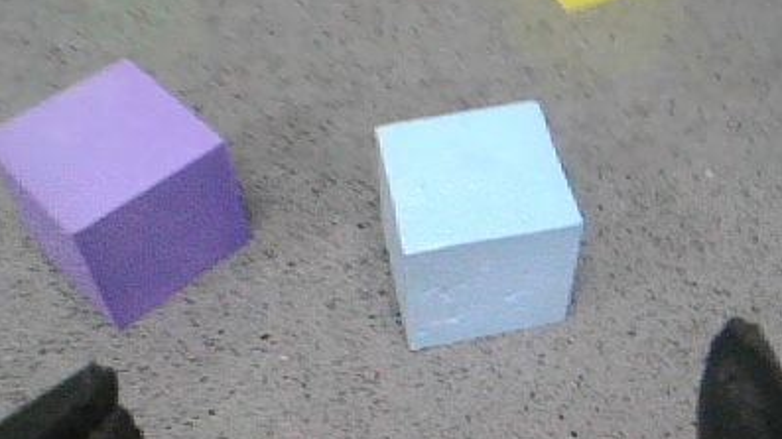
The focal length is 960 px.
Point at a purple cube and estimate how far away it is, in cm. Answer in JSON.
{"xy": [121, 184], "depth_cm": 31.9}
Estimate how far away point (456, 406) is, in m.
0.335
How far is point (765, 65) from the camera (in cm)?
44.0
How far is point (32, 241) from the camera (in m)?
0.380
